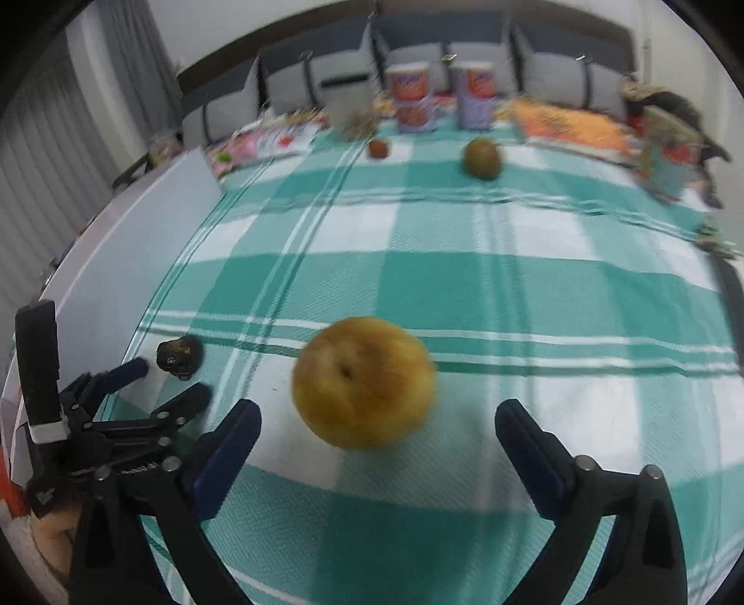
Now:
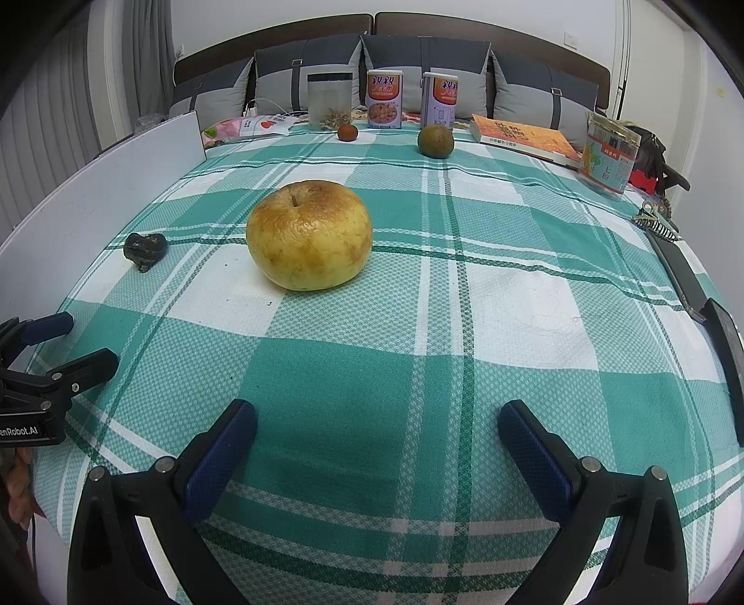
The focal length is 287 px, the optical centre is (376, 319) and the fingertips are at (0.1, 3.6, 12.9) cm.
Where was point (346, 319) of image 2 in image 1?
[416, 477]
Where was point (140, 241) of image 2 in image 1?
[173, 355]
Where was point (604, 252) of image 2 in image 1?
[671, 313]
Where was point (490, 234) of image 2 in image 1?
[562, 320]
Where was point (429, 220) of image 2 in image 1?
[494, 309]
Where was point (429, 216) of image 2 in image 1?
[493, 300]
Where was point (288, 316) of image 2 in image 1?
[354, 473]
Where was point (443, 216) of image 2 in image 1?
[509, 297]
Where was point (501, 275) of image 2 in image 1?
[572, 391]
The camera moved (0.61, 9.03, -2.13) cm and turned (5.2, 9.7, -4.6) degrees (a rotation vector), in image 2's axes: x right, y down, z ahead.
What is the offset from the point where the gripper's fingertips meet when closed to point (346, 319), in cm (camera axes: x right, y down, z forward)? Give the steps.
Match in image 1: (416, 477)
Lens distortion: too large to triangulate
Depth ≈ 14.3 cm
Right of the camera = (x − centre x) × depth ÷ focal length = (346 − 376) × 14.3 ÷ 287 = -1.5 cm
Down from the camera = (y − centre y) × depth ÷ focal length = (319 − 319) × 14.3 ÷ 287 = 0.0 cm
From the fingertips = (right, down, depth) − fingertips = (-1.5, 0.0, 14.3) − (0.1, 3.6, 12.9) = (-1.6, -3.6, 1.4) cm
Between the fingers? no
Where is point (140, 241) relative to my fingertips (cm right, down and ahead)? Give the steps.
Match in image 1: (173, 355)
Lens distortion: too large to triangulate
Depth ≈ 16.2 cm
Right of the camera ≈ -18.6 cm
Down from the camera ≈ -6.1 cm
From the fingertips = (right, down, depth) − fingertips = (-18.6, -6.1, 16.2) − (0.1, 3.6, 12.9) = (-18.7, -9.7, 3.3) cm
Between the fingers? no
